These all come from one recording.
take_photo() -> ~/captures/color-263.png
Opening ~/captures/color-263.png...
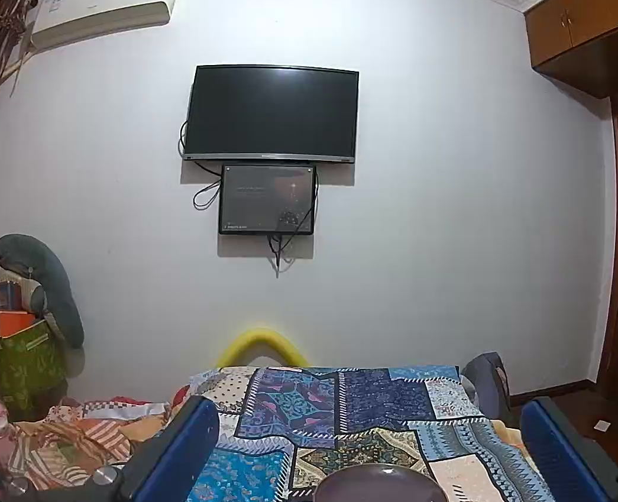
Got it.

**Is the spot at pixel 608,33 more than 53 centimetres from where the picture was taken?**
yes

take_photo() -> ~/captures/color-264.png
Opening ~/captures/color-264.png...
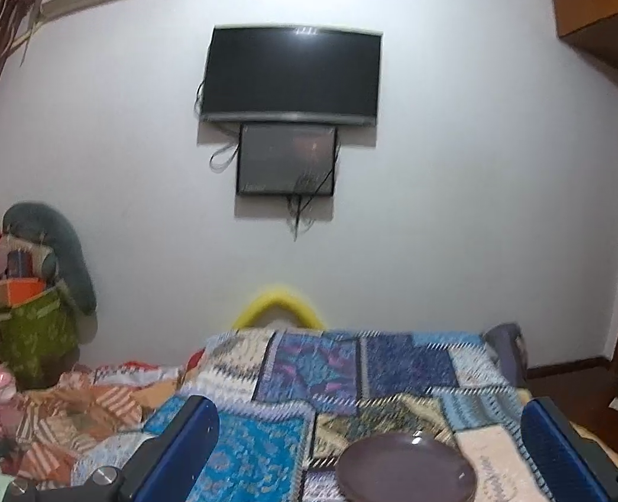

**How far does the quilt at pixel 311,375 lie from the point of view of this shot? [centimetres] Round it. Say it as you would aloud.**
sixty-nine centimetres

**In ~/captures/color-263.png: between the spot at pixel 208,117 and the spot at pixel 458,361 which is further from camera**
the spot at pixel 458,361

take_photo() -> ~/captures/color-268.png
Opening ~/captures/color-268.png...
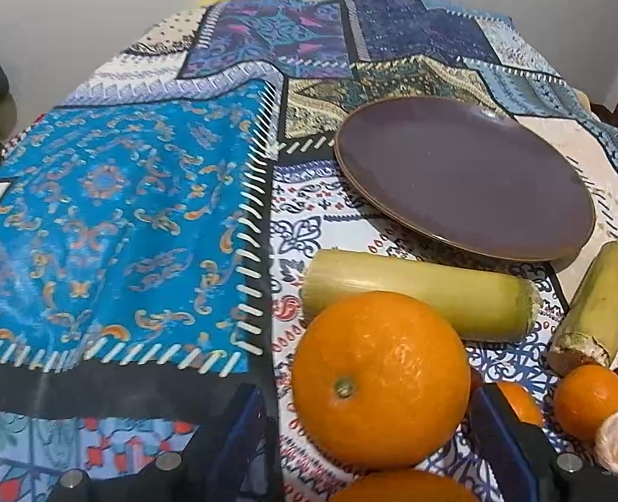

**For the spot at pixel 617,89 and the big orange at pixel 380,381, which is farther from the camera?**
the spot at pixel 617,89

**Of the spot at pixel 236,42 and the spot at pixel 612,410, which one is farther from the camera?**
the spot at pixel 236,42

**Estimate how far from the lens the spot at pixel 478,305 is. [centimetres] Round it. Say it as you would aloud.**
fifteen centimetres

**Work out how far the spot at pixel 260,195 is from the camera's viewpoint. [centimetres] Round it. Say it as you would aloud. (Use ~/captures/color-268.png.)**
twenty-two centimetres

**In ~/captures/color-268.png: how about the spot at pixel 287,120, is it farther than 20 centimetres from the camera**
yes

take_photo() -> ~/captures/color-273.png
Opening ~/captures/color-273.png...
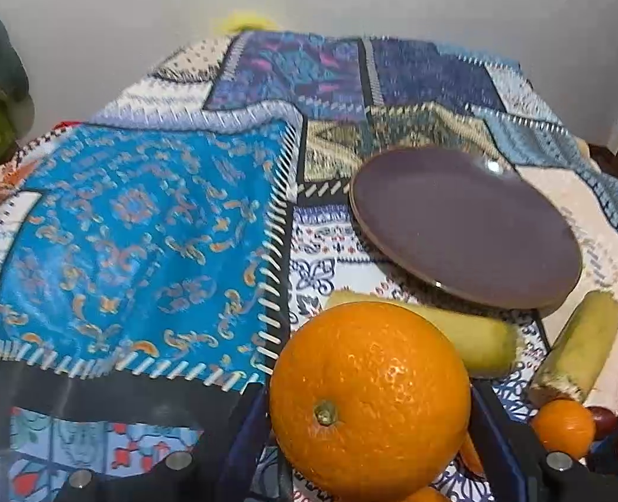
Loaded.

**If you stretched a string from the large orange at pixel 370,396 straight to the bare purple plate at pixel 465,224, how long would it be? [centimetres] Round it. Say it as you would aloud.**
twenty-two centimetres

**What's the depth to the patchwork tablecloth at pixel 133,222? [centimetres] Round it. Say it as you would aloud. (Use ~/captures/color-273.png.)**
twenty-four centimetres

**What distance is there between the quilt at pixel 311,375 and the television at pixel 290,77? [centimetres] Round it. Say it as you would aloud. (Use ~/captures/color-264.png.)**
one hundred eighteen centimetres

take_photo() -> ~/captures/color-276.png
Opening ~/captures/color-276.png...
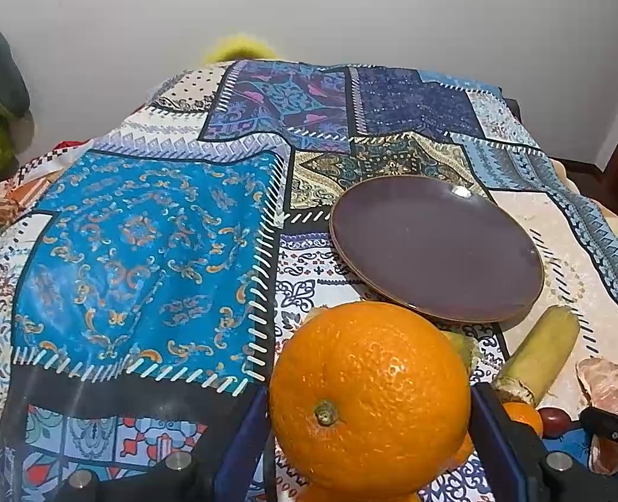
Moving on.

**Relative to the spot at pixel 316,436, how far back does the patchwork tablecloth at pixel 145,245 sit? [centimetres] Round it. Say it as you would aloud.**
nineteen centimetres

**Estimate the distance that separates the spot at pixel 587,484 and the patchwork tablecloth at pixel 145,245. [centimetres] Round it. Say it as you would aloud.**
thirty centimetres

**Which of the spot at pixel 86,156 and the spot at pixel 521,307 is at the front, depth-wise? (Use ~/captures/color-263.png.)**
the spot at pixel 86,156

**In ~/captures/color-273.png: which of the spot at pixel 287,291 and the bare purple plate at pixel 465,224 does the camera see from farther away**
the bare purple plate at pixel 465,224

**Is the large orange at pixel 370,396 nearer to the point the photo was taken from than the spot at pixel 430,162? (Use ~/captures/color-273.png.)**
yes

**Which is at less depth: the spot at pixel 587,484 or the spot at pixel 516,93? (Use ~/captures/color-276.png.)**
the spot at pixel 587,484

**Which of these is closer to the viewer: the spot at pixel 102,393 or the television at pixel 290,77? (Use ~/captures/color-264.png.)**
the spot at pixel 102,393

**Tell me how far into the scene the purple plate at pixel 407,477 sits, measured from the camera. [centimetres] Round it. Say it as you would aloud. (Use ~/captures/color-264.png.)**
forty-one centimetres

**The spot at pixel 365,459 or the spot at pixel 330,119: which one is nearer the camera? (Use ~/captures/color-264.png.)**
the spot at pixel 365,459

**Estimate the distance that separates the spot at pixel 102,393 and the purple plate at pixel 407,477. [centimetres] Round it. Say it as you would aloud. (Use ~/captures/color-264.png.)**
eighty-two centimetres

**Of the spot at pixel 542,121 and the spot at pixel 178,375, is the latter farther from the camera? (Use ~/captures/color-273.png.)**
no

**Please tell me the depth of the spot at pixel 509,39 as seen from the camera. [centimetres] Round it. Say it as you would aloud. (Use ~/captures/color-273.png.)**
one hundred eighteen centimetres

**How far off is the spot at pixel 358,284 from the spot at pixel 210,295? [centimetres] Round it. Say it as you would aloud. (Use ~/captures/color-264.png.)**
sixty-five centimetres

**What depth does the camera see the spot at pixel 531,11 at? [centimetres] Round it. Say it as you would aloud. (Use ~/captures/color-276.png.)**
one hundred ten centimetres

